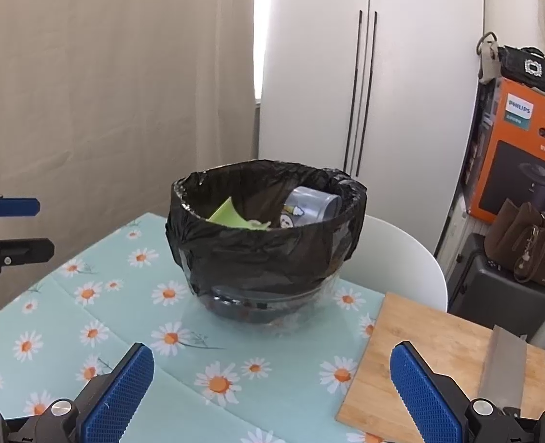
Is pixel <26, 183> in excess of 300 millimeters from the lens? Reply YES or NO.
YES
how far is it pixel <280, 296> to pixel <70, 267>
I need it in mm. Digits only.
463
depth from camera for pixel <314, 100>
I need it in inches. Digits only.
50.9
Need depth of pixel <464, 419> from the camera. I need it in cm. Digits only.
5.5
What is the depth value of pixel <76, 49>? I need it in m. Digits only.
0.555
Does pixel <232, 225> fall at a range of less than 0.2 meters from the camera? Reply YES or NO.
NO
